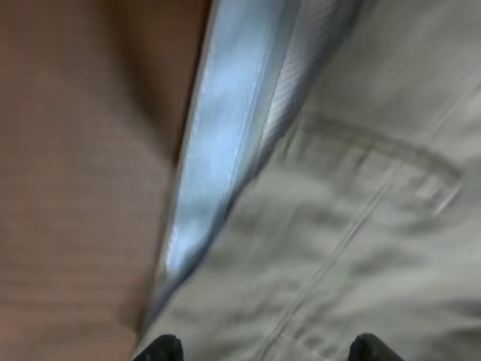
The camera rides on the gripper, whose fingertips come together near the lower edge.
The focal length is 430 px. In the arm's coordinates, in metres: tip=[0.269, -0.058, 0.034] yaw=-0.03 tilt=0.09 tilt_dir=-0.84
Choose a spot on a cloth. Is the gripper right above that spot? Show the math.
Cloth: at (455, 223)
Going straight down, the gripper lands at: (257, 241)
Gap right in the image ≈ 0.063 m
Gap up in the image ≈ 0.006 m
Image right, in the arm's axes = (cos(yaw), sin(yaw)) = (cos(-0.03), sin(-0.03)) = (1.000, -0.030)
Image up, in the arm's axes = (-sin(yaw), cos(yaw)) = (0.030, 1.000)
Move = gap right · image right + gap up · image up = 0.063 · (1.000, -0.030) + 0.006 · (0.030, 1.000) = (0.063, 0.004) m
Goal = tip + move = (0.269, -0.058) + (0.063, 0.004) = (0.332, -0.054) m
Length of the move = √(0.063² + 0.004²) = 0.063 m
Lined up (within 0.02 m)? 0.063 ≥ 0.02, so no
